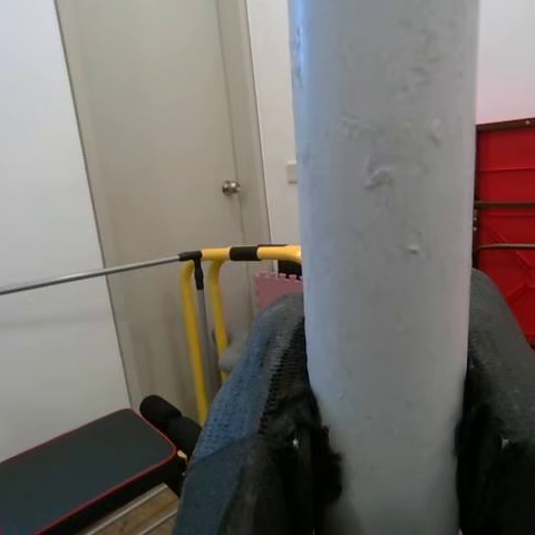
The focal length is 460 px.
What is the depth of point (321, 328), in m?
0.062
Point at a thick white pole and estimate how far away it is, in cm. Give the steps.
Pixel: (385, 67)
Edges: (303, 267), (469, 267)
Span in the image = 469 - 303 = 166 px
True span ~ 2.2 cm
Depth = focal length * true span / span in the image = 460 * 2.2 / 166 = 6.1 cm
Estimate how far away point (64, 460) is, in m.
0.866
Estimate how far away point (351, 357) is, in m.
0.060
